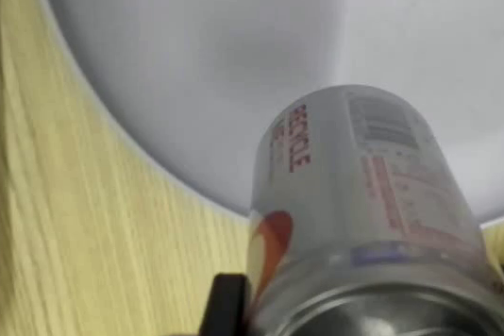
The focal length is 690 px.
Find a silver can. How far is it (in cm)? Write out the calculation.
Position in the image: (386, 319)
Edges: (250, 275), (500, 275)
Apparent size = 500 - 250 = 250 px
True size ~ 5.1 cm
Distance from the camera = focal length * true size / apparent size = 690 * 5.1 / 250 = 14.1 cm
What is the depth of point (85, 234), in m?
0.299
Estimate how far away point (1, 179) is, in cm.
28.3
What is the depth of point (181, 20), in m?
0.251
